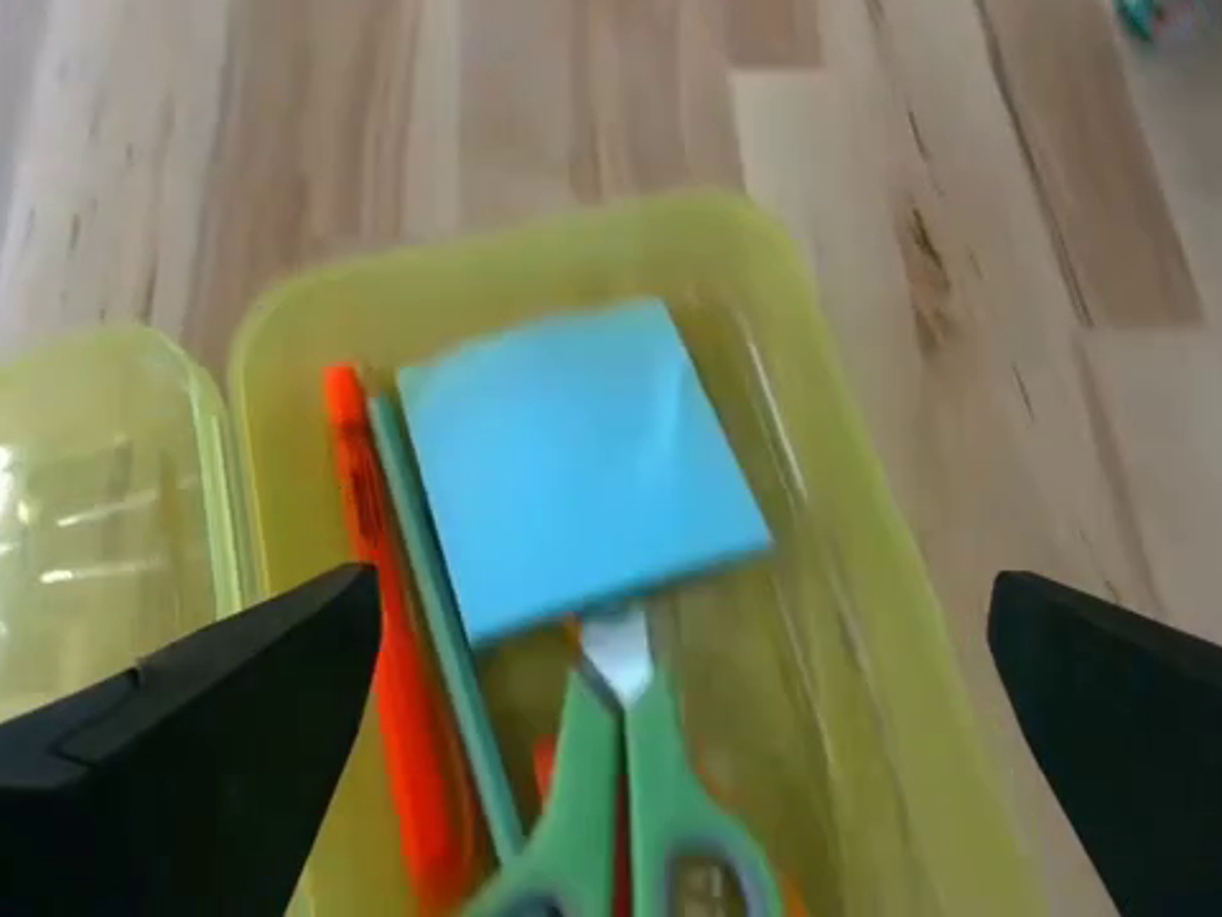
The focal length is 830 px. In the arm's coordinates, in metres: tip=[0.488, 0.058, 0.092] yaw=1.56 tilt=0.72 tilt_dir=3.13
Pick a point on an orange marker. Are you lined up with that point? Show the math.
Orange marker: pixel (439, 854)
Where the gripper would land if it went straight down: (675, 684)
Gap right in the image ≈ -0.052 m
Gap up in the image ≈ -0.036 m
Image right, in the arm's axes = (cos(yaw), sin(yaw)) = (cos(1.56), sin(1.56)) = (0.011, 1.000)
Image up, in the arm's axes = (-sin(yaw), cos(yaw)) = (-1.000, 0.011)
Move = gap right × image right + gap up × image up = -0.052 × (0.011, 1.000) + (-0.036) × (-1.000, 0.011) = (0.035, -0.052) m
New position = tip + move = (0.488, 0.058) + (0.035, -0.052) = (0.523, 0.006) m
Length of the move = √(0.035² + (-0.052)²) = 0.063 m
Lined up (within 0.02 m)? 0.063 ≥ 0.02, so no
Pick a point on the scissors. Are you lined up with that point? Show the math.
Scissors: pixel (558, 874)
Where the gripper would land if it went straight down: (675, 684)
Gap right in the image ≈ -0.026 m
Gap up in the image ≈ -0.039 m
Image right, in the arm's axes = (cos(yaw), sin(yaw)) = (cos(1.56), sin(1.56)) = (0.011, 1.000)
Image up, in the arm's axes = (-sin(yaw), cos(yaw)) = (-1.000, 0.011)
Move = gap right × image right + gap up × image up = -0.026 × (0.011, 1.000) + (-0.039) × (-1.000, 0.011) = (0.039, -0.026) m
New position = tip + move = (0.488, 0.058) + (0.039, -0.026) = (0.527, 0.032) m
Length of the move = √(0.039² + (-0.026)²) = 0.047 m
Lined up (within 0.02 m)? 0.047 ≥ 0.02, so no
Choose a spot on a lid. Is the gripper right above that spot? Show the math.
Lid: pixel (26, 548)
Where the gripper would land if it went straight down: (675, 684)
Gap right in the image ≈ -0.167 m
Gap up in the image ≈ 0.035 m
Image right, in the arm's axes = (cos(yaw), sin(yaw)) = (cos(1.56), sin(1.56)) = (0.011, 1.000)
Image up, in the arm's axes = (-sin(yaw), cos(yaw)) = (-1.000, 0.011)
Move = gap right × image right + gap up × image up = -0.167 × (0.011, 1.000) + 0.035 × (-1.000, 0.011) = (-0.037, -0.167) m
New position = tip + move = (0.488, 0.058) + (-0.037, -0.167) = (0.451, -0.109) m
Length of the move = √((-0.037)² + (-0.167)²) = 0.171 m
Lined up (within 0.02 m)? 0.171 ≥ 0.02, so no
